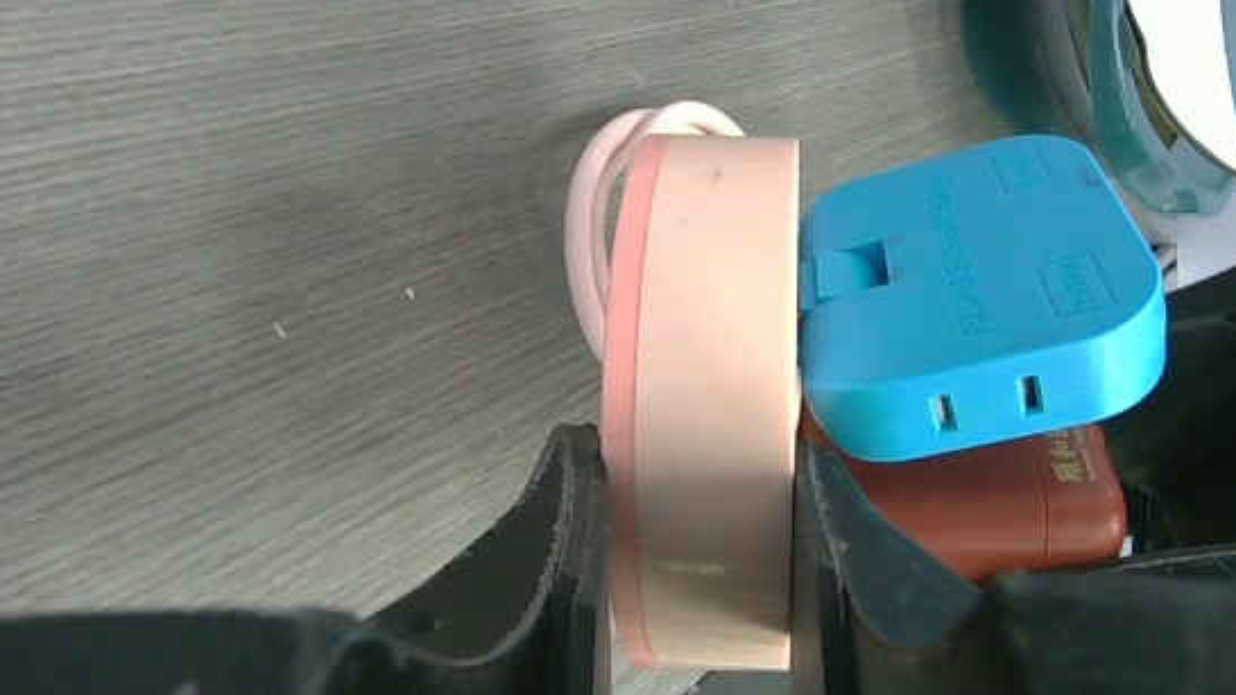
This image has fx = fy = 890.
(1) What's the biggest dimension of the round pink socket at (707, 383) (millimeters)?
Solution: close to 86 mm
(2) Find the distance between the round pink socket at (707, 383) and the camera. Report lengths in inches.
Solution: Roughly 5.0 in from the viewpoint.
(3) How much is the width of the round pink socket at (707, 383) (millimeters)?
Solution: My estimate is 28 mm.
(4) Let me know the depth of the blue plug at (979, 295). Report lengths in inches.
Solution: The blue plug at (979, 295) sits about 5.4 in away.
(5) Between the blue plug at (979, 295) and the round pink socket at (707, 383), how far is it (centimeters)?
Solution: Best guess: 4.5 cm.
